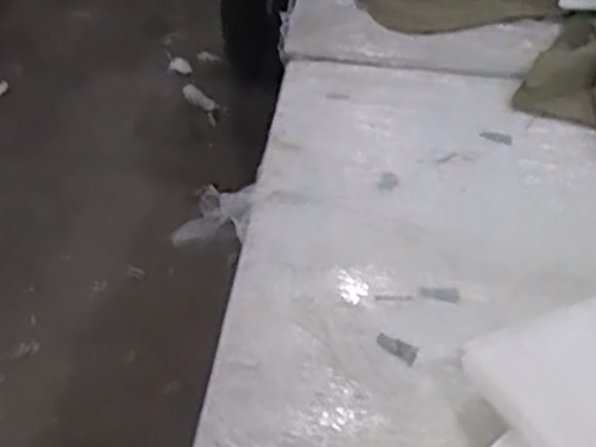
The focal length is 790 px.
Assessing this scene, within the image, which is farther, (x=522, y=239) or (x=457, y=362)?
(x=522, y=239)

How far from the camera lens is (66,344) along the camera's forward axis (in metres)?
1.724

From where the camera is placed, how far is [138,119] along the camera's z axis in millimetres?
2226

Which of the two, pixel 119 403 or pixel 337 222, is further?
pixel 119 403

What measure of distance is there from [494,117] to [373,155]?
212 mm

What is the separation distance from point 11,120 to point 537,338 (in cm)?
176.8

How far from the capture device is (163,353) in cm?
166.6

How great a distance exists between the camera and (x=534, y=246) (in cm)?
103.4

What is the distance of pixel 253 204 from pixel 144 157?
1074 millimetres

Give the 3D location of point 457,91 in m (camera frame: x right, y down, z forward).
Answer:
(0.259, -0.215, 1.287)

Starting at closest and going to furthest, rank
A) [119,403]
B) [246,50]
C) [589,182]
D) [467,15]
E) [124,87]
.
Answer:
1. [589,182]
2. [467,15]
3. [119,403]
4. [246,50]
5. [124,87]

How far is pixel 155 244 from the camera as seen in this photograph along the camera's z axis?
6.230 feet

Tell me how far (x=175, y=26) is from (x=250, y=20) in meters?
0.465

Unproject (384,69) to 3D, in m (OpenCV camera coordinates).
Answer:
(0.145, -0.260, 1.330)

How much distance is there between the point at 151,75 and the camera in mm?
2371

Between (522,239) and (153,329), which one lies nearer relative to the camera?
(522,239)

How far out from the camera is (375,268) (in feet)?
3.350

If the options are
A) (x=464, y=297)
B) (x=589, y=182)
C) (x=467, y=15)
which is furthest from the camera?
(x=467, y=15)

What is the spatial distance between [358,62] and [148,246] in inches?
31.22

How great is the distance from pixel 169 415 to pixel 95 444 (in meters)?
0.148

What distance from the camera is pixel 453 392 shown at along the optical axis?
0.885 m

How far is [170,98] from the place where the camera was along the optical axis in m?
2.270

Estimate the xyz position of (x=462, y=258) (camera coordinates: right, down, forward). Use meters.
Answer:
(0.215, 0.046, 1.037)
